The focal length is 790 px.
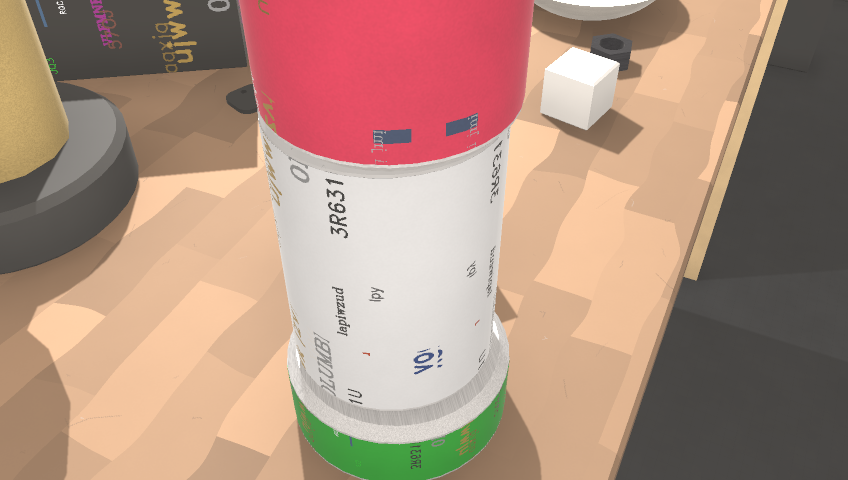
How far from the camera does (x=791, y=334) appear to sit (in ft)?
3.902

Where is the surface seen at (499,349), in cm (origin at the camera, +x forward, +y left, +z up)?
(29.8, -2.8, -4.1)

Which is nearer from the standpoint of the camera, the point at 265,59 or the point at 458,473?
the point at 265,59

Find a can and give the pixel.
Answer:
(389, 271)

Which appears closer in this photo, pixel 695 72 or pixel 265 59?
pixel 265 59

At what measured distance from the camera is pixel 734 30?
559mm

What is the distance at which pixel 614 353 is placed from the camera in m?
0.342

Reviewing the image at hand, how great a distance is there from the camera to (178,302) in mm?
364

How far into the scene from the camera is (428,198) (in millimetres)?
212

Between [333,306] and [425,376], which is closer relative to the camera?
[333,306]

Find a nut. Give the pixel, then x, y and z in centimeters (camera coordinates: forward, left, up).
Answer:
[613,48], at (52.7, -12.6, 12.7)

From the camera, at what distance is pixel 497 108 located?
196 mm

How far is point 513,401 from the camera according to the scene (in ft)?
1.060

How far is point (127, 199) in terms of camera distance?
1.345 ft

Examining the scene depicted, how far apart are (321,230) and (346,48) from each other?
0.213 ft

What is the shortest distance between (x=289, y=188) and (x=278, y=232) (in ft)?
0.102

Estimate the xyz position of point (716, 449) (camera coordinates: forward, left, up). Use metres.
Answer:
(1.042, -0.385, -0.276)

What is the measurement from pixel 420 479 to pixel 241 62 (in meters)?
0.328

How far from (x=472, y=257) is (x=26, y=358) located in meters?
0.216
